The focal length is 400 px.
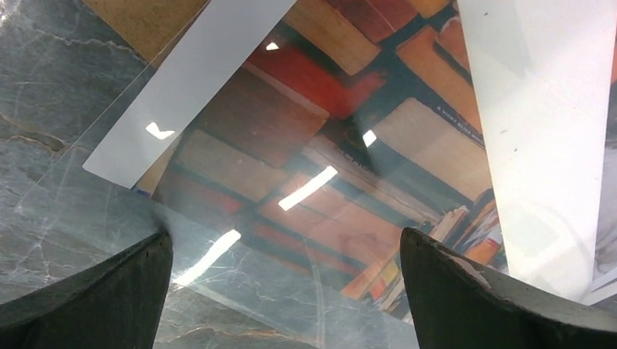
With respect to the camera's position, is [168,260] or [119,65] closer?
[119,65]

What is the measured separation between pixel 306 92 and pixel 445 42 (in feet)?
0.150

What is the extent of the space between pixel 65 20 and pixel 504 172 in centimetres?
16.5

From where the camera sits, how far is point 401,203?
0.166 m

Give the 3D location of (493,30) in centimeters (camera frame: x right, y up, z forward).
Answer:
(5.8, 4.5, 12.8)

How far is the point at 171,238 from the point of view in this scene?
0.146 m

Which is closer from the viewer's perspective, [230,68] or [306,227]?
[230,68]

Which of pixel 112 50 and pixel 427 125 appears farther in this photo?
pixel 427 125

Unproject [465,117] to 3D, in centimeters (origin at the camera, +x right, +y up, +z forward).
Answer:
(5.6, 2.0, 14.7)

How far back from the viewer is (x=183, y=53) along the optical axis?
10.7 cm

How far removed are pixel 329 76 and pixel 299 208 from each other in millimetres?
53

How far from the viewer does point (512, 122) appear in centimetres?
15.5

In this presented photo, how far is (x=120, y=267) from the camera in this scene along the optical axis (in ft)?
0.331

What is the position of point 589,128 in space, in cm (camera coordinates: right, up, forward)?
(11.4, 1.9, 16.8)

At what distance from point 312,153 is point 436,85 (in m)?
0.047

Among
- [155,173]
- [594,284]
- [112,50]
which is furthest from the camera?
[594,284]

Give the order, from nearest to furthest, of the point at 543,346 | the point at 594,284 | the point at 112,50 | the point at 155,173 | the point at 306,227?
the point at 543,346 < the point at 112,50 < the point at 155,173 < the point at 306,227 < the point at 594,284

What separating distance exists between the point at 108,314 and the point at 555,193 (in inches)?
7.53

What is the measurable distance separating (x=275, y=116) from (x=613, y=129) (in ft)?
0.475

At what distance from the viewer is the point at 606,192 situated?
0.656 ft

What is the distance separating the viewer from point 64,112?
108mm

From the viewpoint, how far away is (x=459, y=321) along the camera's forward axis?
0.319 ft

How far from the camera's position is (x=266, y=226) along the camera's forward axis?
0.155 metres
